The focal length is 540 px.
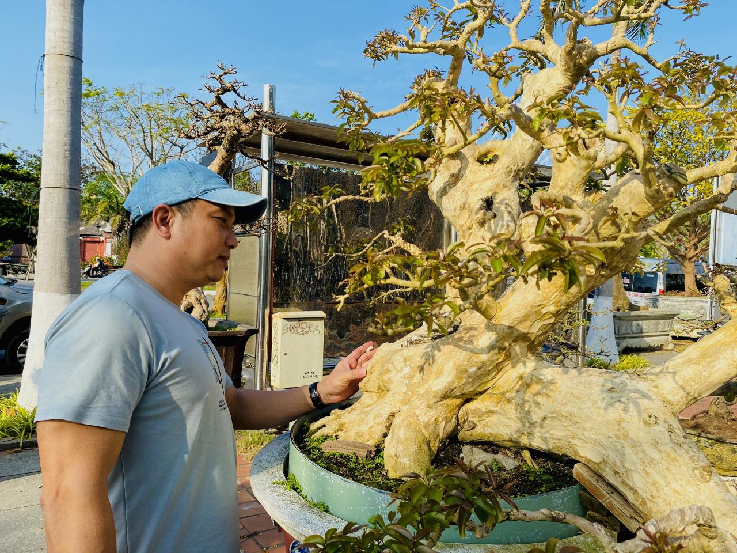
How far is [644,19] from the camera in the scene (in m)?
3.22

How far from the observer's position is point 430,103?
2.51m

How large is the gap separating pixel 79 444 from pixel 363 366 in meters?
1.33

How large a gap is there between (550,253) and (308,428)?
2.28m

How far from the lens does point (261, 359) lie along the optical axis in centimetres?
614

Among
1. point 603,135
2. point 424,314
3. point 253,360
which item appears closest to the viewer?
point 424,314

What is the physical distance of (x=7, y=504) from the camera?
3.89 m

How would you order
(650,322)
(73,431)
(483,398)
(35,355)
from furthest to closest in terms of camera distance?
1. (650,322)
2. (35,355)
3. (483,398)
4. (73,431)

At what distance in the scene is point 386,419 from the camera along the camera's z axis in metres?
2.96

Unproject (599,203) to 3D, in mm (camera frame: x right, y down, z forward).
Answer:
(1103, -348, 2584)

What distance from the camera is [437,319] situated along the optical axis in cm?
204

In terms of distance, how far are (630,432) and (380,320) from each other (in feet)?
3.93

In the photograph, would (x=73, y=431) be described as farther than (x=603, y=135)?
No

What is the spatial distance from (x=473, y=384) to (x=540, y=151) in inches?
69.2

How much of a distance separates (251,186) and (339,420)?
449 centimetres

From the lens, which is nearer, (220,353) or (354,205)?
(220,353)

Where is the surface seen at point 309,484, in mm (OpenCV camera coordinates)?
(-263, 924, 2406)

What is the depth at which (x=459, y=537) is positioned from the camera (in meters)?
2.07

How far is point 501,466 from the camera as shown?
2.77 m

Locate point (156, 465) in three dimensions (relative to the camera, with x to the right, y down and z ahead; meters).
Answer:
(-0.57, 0.51, 1.46)

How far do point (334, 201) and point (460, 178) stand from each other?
3.30 feet

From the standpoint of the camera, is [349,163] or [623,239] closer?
[623,239]

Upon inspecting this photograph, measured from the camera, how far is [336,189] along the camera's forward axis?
14.3 feet
